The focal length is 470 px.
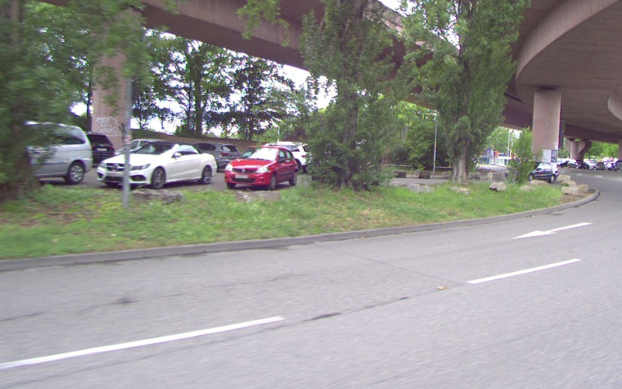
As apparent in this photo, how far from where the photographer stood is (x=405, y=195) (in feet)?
47.7

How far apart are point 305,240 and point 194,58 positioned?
31389 millimetres

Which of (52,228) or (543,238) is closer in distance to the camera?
(52,228)

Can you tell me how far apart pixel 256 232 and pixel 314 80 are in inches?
247

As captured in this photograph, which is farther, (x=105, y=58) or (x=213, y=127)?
(x=213, y=127)

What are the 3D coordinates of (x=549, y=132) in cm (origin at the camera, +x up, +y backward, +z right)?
(482, -3801, 1949)

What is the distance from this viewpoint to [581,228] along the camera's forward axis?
36.4 ft

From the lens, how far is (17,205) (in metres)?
8.87

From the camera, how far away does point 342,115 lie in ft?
44.1

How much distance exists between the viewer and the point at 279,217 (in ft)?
33.2

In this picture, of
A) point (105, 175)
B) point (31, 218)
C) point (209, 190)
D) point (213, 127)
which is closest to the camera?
point (31, 218)

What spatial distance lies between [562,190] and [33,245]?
22.9m

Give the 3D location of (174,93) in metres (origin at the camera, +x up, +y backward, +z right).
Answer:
(7.77, -37.15, -10.84)

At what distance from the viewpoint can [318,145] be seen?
1375 centimetres

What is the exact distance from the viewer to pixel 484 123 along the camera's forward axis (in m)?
20.0

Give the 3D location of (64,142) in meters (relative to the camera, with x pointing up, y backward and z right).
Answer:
(1.45, -13.65, -7.15)

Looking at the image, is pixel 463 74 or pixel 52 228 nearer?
pixel 52 228

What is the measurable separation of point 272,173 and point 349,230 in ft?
18.8

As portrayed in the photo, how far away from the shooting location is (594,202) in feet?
60.8

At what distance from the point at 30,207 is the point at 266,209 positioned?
4670 mm

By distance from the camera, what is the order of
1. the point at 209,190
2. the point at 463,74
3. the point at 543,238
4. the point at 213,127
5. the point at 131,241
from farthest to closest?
the point at 213,127, the point at 463,74, the point at 209,190, the point at 543,238, the point at 131,241

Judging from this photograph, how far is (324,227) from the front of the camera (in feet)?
32.1

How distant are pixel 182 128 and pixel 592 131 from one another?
69.9 meters
